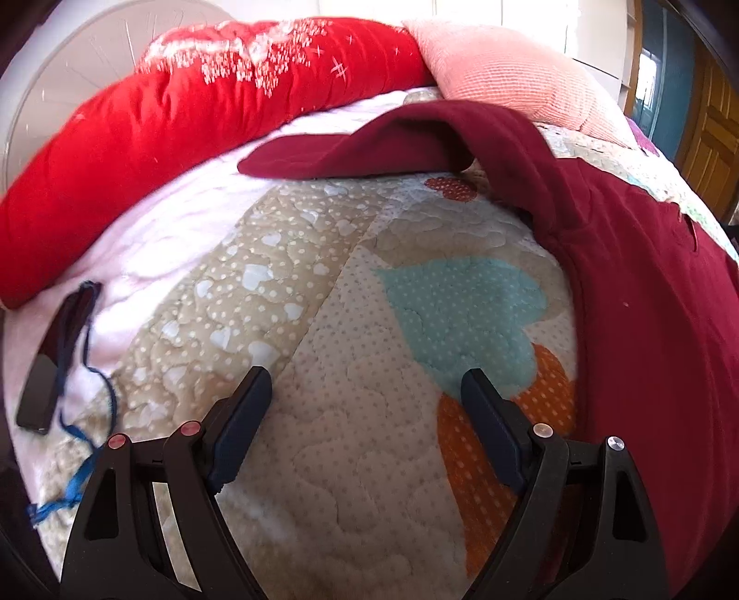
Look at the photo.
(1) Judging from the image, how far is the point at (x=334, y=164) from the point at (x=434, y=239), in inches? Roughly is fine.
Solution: roughly 3 in
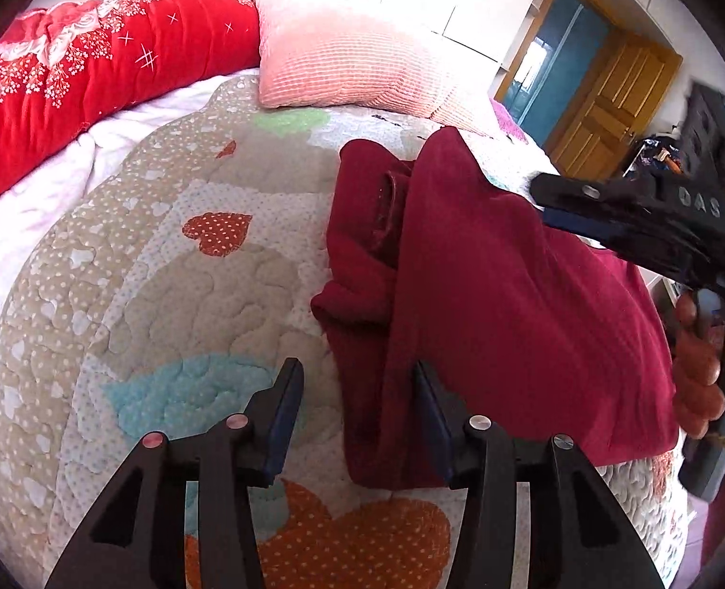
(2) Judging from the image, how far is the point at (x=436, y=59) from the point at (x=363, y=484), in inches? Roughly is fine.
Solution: roughly 19 in
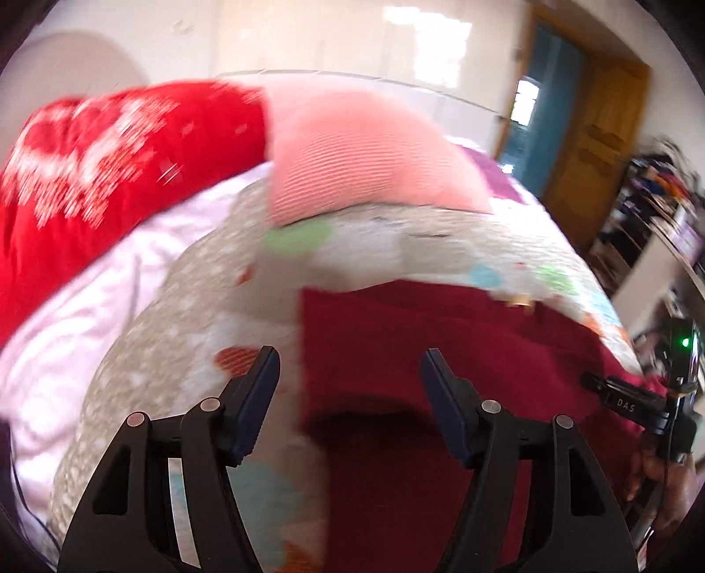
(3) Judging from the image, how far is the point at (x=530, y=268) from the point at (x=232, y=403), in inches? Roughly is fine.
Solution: roughly 18 in
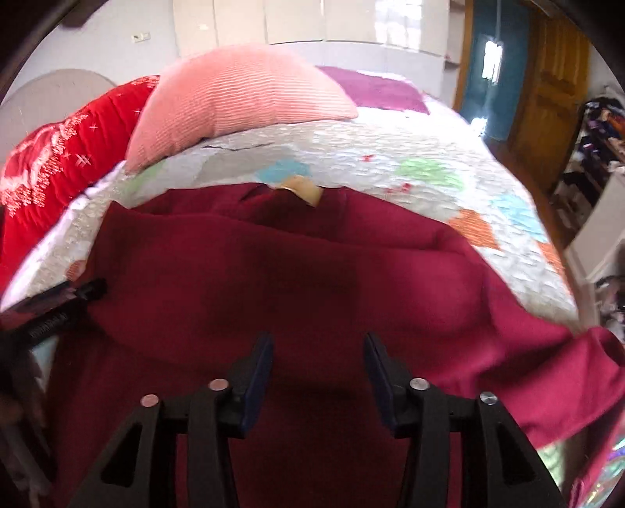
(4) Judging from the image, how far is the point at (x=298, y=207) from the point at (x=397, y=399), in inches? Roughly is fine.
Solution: roughly 7 in
